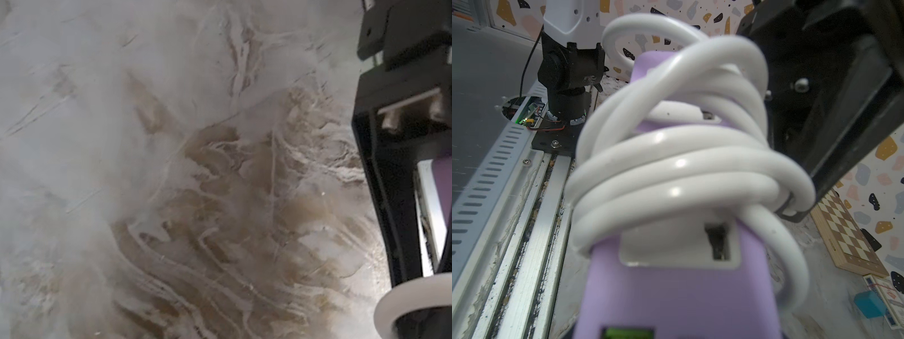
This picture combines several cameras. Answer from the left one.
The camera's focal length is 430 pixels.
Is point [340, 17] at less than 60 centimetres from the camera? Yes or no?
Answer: yes
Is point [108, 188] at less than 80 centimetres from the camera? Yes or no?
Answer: yes
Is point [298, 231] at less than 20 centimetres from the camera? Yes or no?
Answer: no
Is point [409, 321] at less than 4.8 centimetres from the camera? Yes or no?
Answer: no
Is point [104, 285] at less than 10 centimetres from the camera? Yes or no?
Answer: no
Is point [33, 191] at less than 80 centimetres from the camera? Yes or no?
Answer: yes
